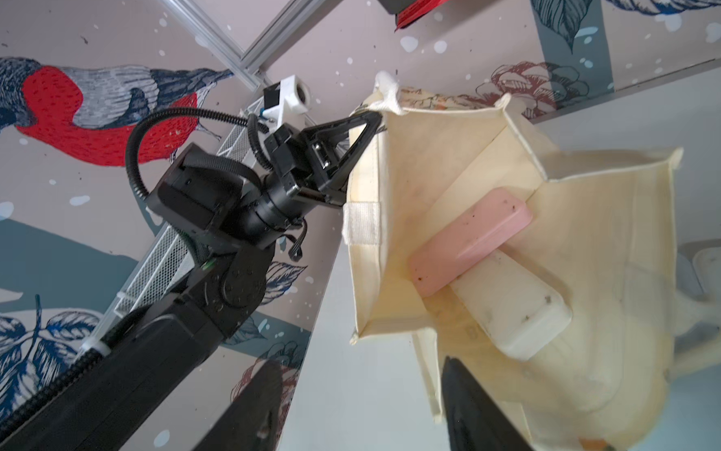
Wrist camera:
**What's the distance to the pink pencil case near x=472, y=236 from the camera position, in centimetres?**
32.8cm.

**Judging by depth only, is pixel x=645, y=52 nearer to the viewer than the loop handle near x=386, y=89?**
No.

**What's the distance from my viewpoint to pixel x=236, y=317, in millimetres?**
274mm.

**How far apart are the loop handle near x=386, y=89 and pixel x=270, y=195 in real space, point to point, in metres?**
0.145m.

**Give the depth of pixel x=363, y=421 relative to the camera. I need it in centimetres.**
48.4cm.

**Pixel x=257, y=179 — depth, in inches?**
10.6in.

